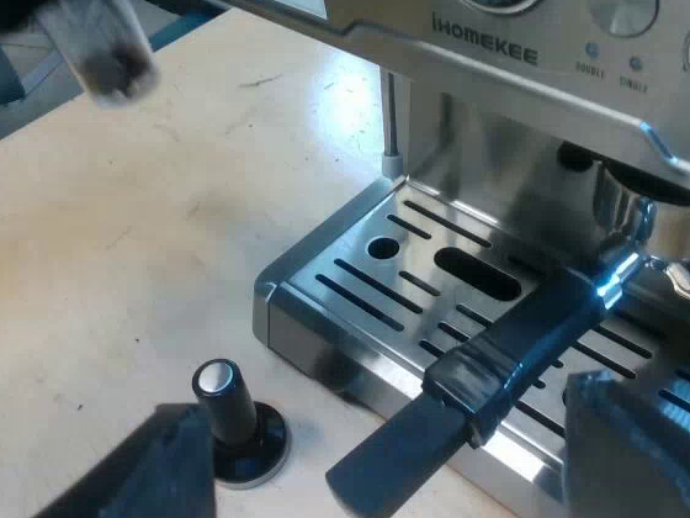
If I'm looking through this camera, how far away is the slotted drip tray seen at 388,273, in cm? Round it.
about 43 cm
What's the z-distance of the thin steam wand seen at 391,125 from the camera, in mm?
about 435 mm
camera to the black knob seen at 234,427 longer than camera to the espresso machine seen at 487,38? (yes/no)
yes
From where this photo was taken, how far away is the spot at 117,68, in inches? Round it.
about 15 in
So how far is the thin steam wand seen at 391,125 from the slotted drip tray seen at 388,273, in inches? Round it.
about 3 in
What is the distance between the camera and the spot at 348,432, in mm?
about 429 mm
